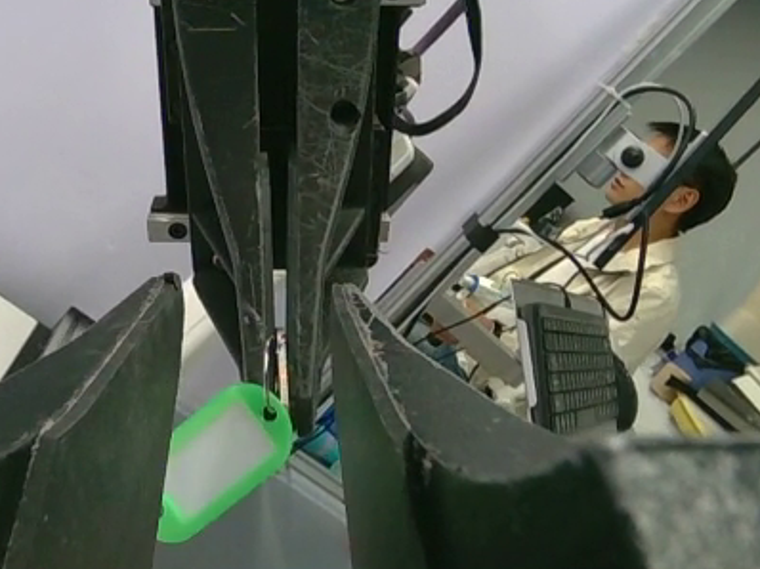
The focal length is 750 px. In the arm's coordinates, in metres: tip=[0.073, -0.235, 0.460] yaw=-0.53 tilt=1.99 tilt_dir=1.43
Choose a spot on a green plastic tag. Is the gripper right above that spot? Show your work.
Green plastic tag: pixel (226, 459)
Where the gripper would land: below the image
Gap right in the image ~ 0.023 m
Gap up in the image ~ 0.006 m
Image right, in the arm's axes = (cos(yaw), sin(yaw)) = (cos(-0.53), sin(-0.53)) = (0.863, -0.506)
Image up, in the arm's axes = (-sin(yaw), cos(yaw)) = (0.506, 0.863)
Move = gap right * image right + gap up * image up = 0.023 * (0.863, -0.506) + 0.006 * (0.506, 0.863) = (0.023, -0.006) m
Goal = tip + move = (0.073, -0.235) + (0.023, -0.006) = (0.096, -0.241) m
Distance to move = sqrt(0.023**2 + (-0.006)**2) = 0.024 m
Lined up (within 0.02 m)? 0.024 >= 0.02, so no
